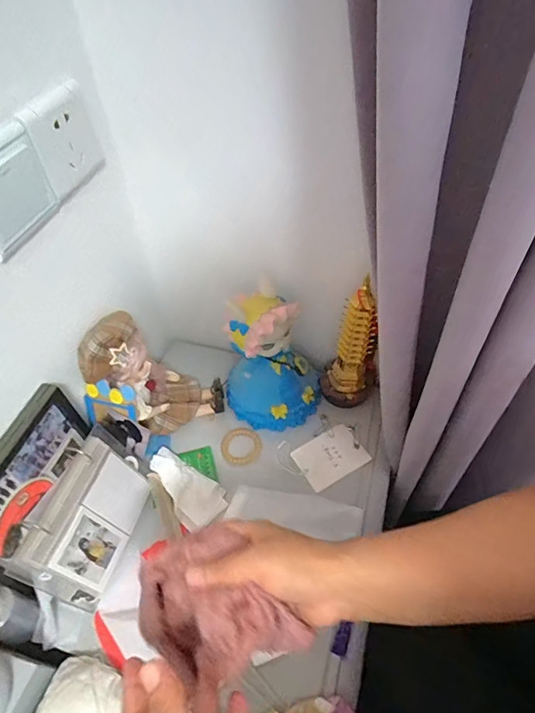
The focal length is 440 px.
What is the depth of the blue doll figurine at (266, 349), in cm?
60.1
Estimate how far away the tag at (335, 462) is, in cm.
61.4
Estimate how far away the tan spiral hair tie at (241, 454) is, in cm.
62.5
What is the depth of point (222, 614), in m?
0.306
